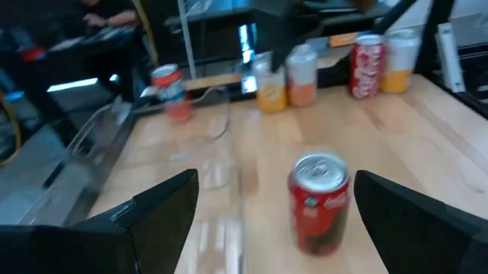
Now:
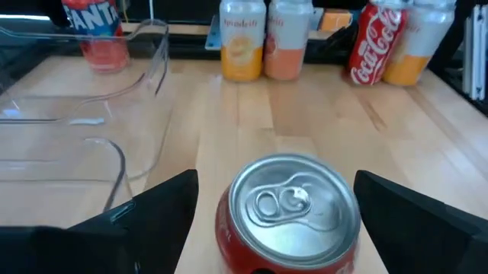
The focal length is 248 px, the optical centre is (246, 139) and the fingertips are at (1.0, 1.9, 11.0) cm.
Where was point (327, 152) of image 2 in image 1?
[343, 151]
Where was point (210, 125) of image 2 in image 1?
[260, 146]
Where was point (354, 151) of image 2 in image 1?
[362, 148]
